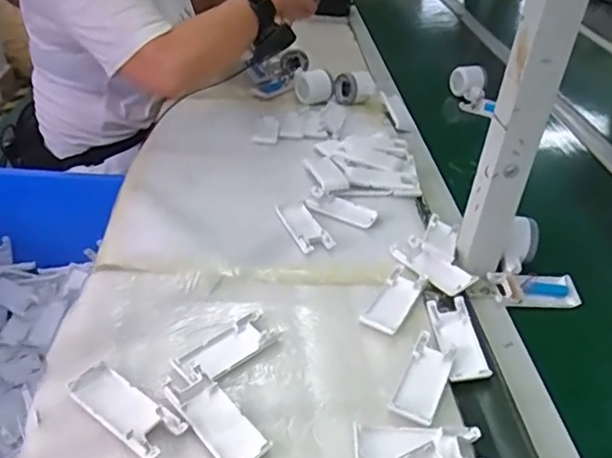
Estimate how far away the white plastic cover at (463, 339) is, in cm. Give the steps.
Opposite edges: (454, 297), (482, 379)
Real size ≈ 8.6 cm
Size in pixels = √((482 - 454)² + (379 - 297)²) = 87 px
Focal length ≈ 570 px
Distance = focal length · real size / size in pixels = 570 · 8.6 / 87 = 56.3 cm
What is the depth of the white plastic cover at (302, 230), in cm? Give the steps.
Opposite edges: (291, 202), (328, 250)
Real size ≈ 7.5 cm
Size in pixels = √((328 - 291)² + (250 - 202)²) = 61 px
Distance = focal length · real size / size in pixels = 570 · 7.5 / 61 = 70.1 cm
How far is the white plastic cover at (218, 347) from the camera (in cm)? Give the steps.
Opposite edges: (182, 377), (266, 326)
Real size ≈ 9.2 cm
Size in pixels = √((266 - 182)² + (377 - 326)²) = 98 px
Distance = focal length · real size / size in pixels = 570 · 9.2 / 98 = 53.5 cm
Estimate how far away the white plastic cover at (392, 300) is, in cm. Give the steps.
Opposite edges: (420, 275), (380, 331)
Real size ≈ 7.3 cm
Size in pixels = √((420 - 380)² + (331 - 275)²) = 69 px
Distance = focal length · real size / size in pixels = 570 · 7.3 / 69 = 60.3 cm
